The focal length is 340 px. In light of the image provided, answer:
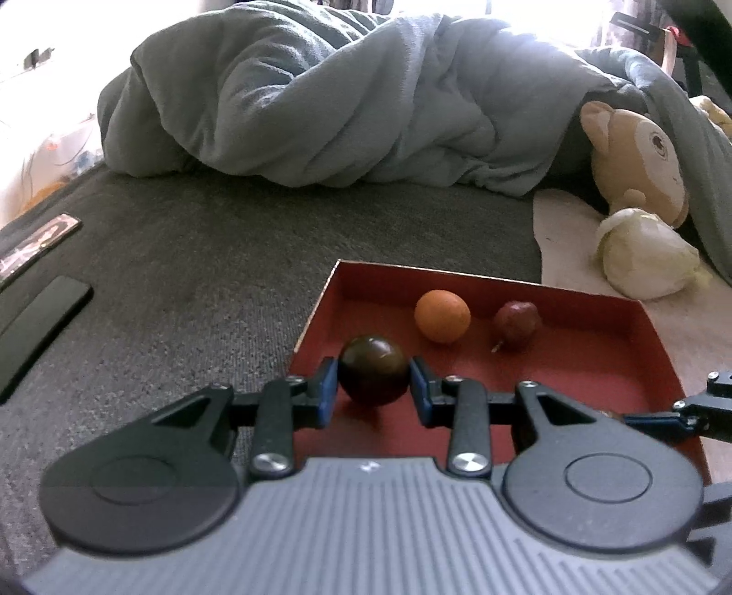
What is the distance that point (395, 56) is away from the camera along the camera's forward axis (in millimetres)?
296

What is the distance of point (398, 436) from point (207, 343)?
135 mm

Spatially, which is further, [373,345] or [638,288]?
[638,288]

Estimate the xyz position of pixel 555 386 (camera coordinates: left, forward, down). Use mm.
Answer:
(-117, 187, 67)

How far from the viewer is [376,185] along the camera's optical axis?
1.296 feet

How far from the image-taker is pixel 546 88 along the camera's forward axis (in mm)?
339

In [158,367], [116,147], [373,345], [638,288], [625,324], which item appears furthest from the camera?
[116,147]

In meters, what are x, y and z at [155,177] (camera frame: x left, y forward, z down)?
(0.323, 0.418, -0.156)

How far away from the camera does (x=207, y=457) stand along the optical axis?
0.186ft

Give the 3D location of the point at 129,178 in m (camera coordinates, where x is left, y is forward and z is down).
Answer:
(0.384, 0.421, -0.163)

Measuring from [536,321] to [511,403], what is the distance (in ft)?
0.416

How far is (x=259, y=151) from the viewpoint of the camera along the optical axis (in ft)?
0.960

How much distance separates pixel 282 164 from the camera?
1.014 feet

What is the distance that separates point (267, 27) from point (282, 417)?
0.373m

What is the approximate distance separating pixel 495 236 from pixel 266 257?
0.221 metres

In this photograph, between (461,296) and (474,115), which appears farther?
(474,115)

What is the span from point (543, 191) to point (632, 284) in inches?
8.64

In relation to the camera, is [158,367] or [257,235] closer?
[158,367]

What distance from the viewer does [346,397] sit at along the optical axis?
182 millimetres

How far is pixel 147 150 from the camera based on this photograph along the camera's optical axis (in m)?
0.377

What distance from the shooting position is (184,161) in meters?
0.406

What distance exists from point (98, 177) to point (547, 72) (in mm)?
722

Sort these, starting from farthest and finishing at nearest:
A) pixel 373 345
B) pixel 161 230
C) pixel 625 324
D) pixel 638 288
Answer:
pixel 161 230 → pixel 638 288 → pixel 625 324 → pixel 373 345
